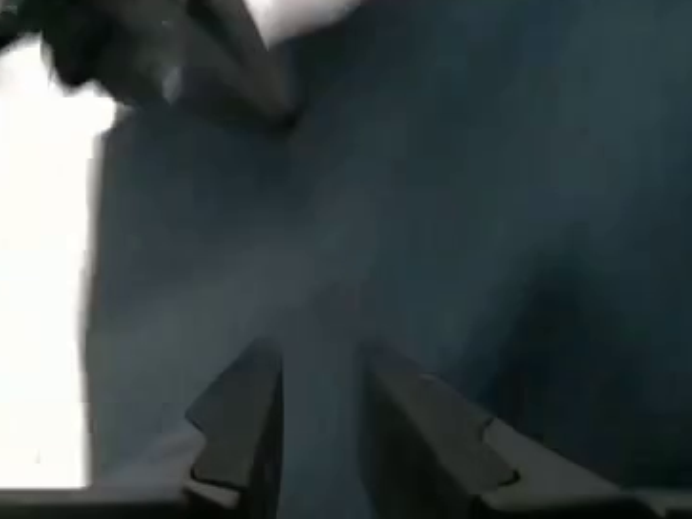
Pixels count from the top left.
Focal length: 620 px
Could you estimate how far the spot at x=241, y=88 is from the camera (meters)? Round it. Number only.
=> 0.17
Could you estimate how far the spot at x=458, y=437 is from the camera (meters)? Round it. Number only.
=> 0.07
Could you estimate how far the spot at x=126, y=16 is from the camera (meters)? Round it. Number only.
=> 0.16
Could you estimate how far the spot at x=454, y=464 is from the camera (meters)? Round it. Number only.
=> 0.07
Could you estimate how far the spot at x=84, y=39 is from the camera (meters)? Round it. Number only.
=> 0.17
